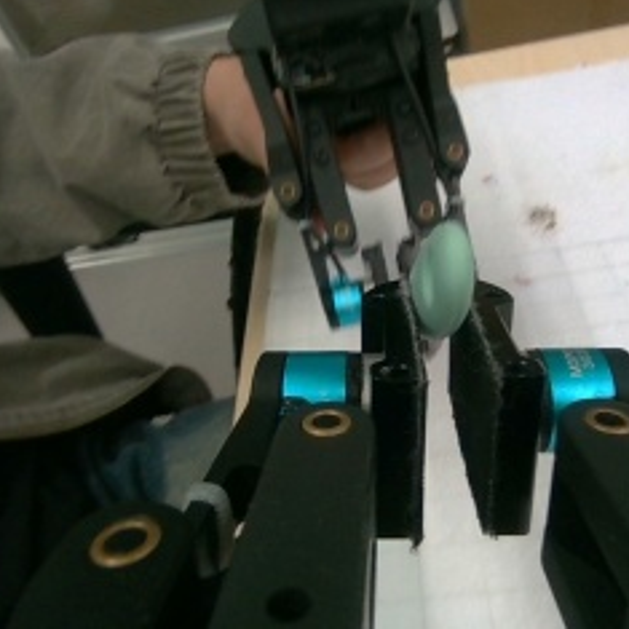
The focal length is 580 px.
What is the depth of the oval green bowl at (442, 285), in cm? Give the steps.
Physical span ≈ 1.1 cm
Opposite edges: (412, 283), (475, 273)
Apparent span = √((475 − 412)² + (283 − 273)²) = 64 px
Depth = focal length × physical span ÷ apparent span = 580 × 1.1 ÷ 64 = 10.0 cm
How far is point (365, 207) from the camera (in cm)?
39.2
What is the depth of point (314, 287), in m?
0.346
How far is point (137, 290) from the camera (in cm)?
141.0
